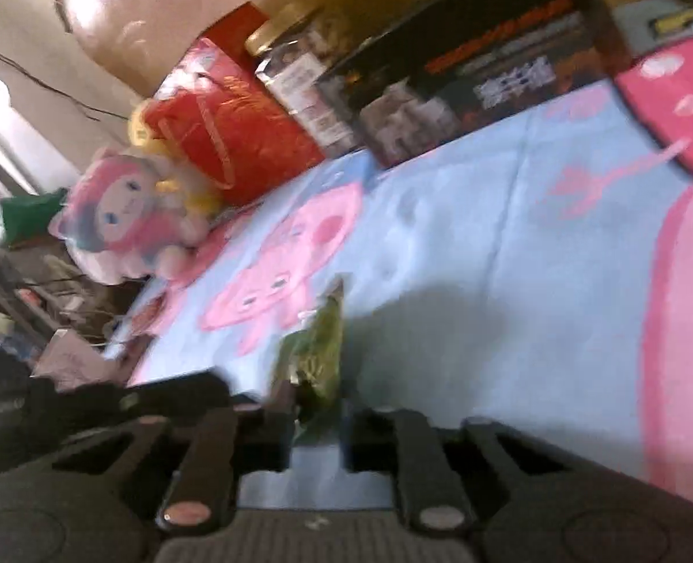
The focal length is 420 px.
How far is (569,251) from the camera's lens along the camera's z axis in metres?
0.136

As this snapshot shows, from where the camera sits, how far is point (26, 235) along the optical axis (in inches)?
29.16

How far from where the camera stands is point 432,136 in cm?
26.7

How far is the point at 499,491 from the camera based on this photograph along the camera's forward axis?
0.063 meters

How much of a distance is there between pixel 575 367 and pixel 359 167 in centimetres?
27.1

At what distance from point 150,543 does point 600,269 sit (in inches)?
5.41

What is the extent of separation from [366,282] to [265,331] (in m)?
0.078

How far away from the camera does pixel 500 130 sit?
0.228m

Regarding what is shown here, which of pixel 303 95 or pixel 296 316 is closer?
pixel 296 316

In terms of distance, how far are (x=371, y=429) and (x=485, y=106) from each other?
21.4 cm

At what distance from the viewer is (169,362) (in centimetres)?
33.8

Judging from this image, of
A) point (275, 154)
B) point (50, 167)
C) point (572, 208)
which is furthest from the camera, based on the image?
point (50, 167)

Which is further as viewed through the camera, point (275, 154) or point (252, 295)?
point (275, 154)

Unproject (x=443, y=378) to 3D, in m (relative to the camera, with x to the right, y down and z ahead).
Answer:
(0.033, 0.032, 0.140)

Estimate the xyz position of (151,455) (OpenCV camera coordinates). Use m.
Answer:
(-0.037, 0.033, 0.071)

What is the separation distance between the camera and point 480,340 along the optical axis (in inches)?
5.50

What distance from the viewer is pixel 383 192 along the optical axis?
0.276 metres

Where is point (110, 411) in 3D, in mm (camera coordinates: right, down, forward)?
(-82, 46, 130)

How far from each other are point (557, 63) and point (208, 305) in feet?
1.074

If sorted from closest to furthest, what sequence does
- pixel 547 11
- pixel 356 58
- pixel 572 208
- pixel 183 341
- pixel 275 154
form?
pixel 572 208 → pixel 547 11 → pixel 356 58 → pixel 183 341 → pixel 275 154

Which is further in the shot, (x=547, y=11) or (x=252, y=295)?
(x=252, y=295)

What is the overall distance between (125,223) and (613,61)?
21.56 inches

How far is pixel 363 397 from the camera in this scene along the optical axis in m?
0.161
